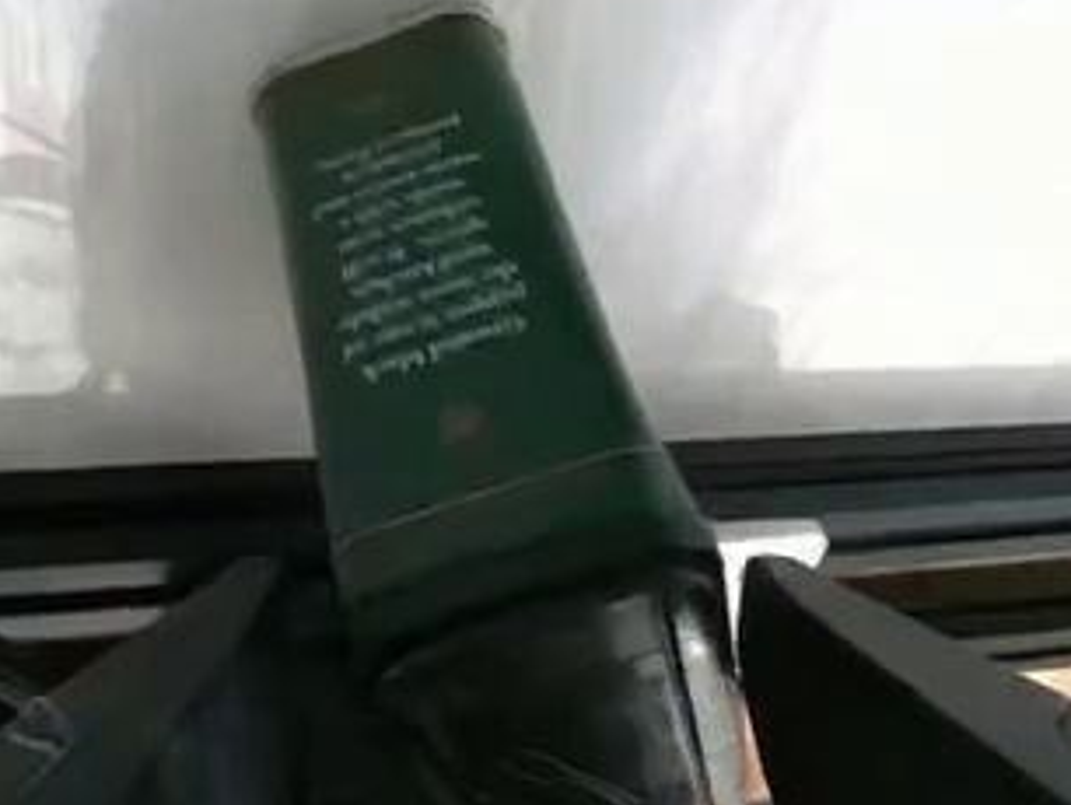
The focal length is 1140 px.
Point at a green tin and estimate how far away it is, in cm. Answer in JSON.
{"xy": [456, 327], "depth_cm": 10.2}
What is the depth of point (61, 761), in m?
0.066
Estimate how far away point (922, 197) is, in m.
0.173
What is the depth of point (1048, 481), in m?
0.220
